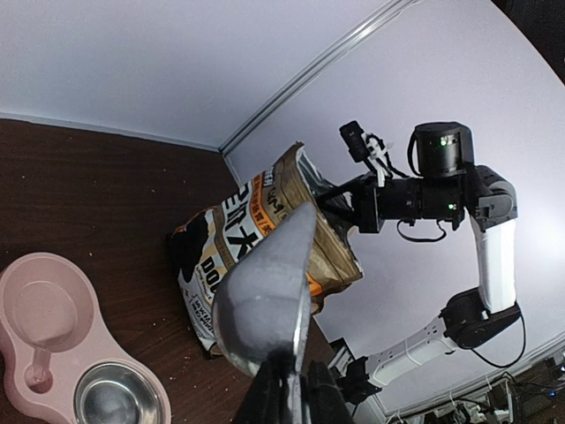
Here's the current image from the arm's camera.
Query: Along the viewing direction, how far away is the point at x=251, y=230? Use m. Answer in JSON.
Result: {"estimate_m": 0.384}
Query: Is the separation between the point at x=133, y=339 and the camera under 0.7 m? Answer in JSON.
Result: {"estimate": true}
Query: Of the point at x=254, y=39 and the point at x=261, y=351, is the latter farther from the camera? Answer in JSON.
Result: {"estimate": false}
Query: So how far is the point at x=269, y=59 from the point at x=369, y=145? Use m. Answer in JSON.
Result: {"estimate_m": 0.502}
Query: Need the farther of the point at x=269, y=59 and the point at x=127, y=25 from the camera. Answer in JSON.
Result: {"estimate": "point at x=269, y=59"}
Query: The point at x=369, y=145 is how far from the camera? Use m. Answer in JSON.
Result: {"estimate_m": 0.363}
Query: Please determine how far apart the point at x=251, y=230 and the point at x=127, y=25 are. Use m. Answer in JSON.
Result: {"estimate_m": 0.441}
